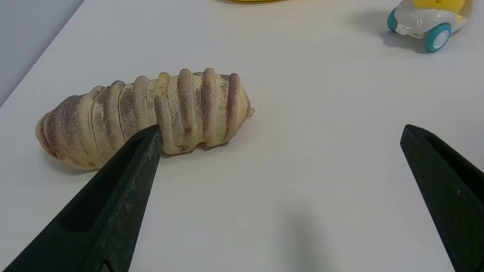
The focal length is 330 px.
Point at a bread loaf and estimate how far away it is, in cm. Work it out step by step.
Pixel: (197, 103)
Opposite edges: (37, 137), (248, 98)
Span in pixels = √((248 - 37)² + (137 - 98)²) = 215 px
Real span ≈ 15.2 cm
Distance = focal length · real span / span in pixels = 330 · 15.2 / 215 = 23.3 cm
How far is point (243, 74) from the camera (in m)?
0.308
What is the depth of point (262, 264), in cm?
18.0
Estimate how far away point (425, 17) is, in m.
0.284
